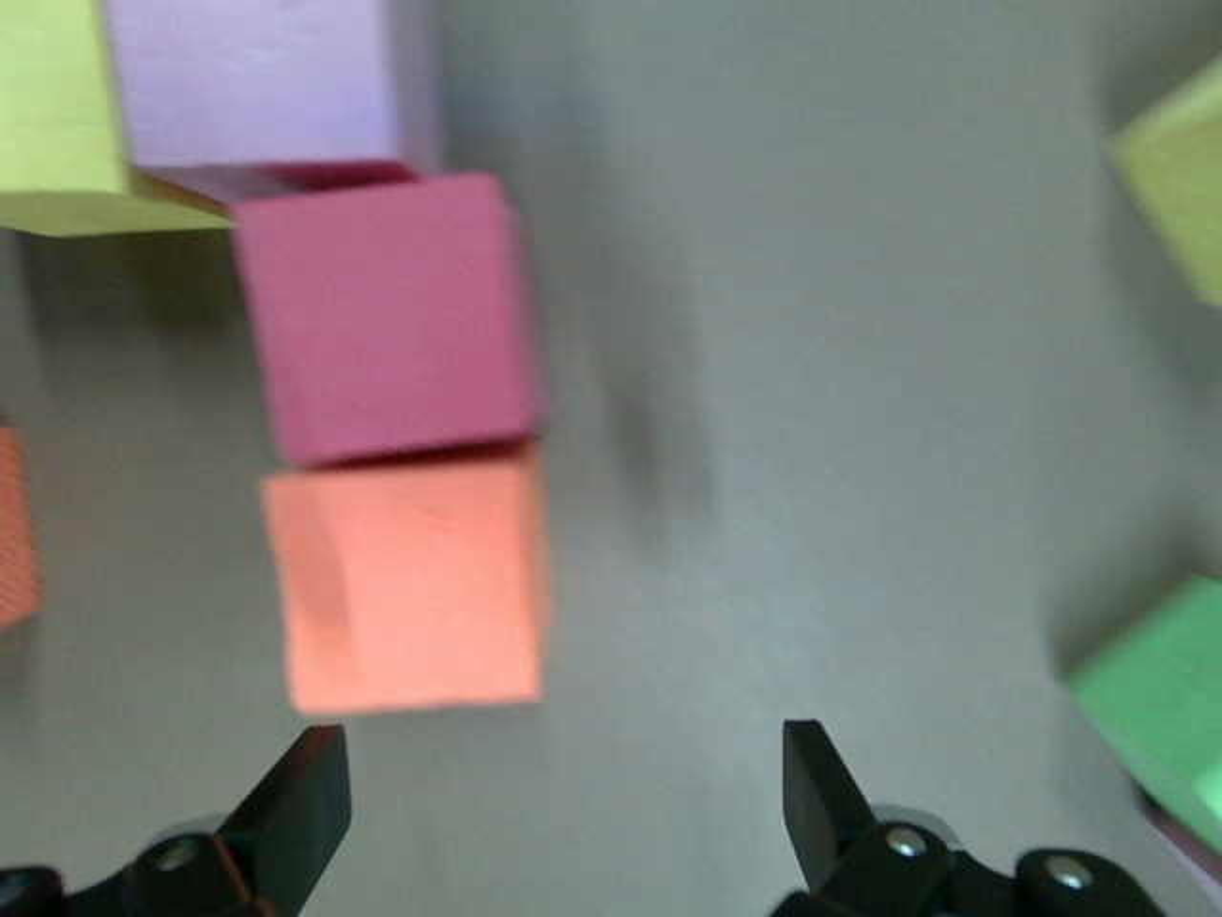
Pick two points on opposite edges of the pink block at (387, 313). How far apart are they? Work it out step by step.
Real span ≈ 5.9 cm
Edge pixels: (371, 188), (405, 451)
Span in the image = √((405 − 371)² + (451 − 188)²) = 265 px
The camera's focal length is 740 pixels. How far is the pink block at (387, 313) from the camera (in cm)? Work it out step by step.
Depth = focal length × real span / span in the image = 740 × 5.9 / 265 = 16.5 cm
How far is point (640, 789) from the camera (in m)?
0.255
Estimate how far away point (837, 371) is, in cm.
23.3
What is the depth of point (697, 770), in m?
0.254
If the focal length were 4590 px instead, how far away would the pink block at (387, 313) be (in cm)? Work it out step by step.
Depth = focal length × real span / span in the image = 4590 × 5.9 / 265 = 102.2 cm
